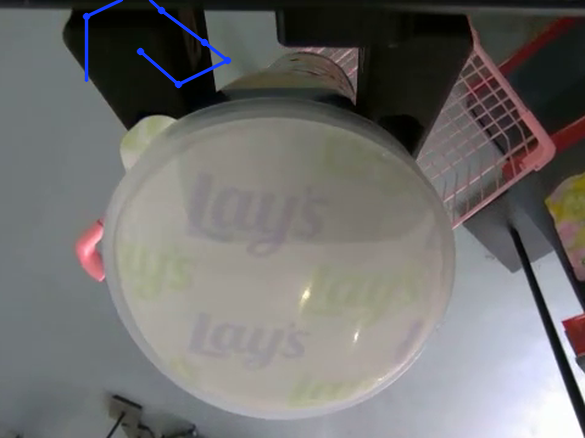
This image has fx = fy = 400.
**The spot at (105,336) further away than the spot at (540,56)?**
Yes.

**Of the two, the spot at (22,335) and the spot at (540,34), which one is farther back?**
The spot at (22,335).

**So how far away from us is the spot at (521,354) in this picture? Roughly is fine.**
1.7 metres.

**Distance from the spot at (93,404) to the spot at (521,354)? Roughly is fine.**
2.7 metres.

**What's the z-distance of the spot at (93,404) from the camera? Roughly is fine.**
2.8 metres.

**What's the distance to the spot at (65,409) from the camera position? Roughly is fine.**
3.0 metres.

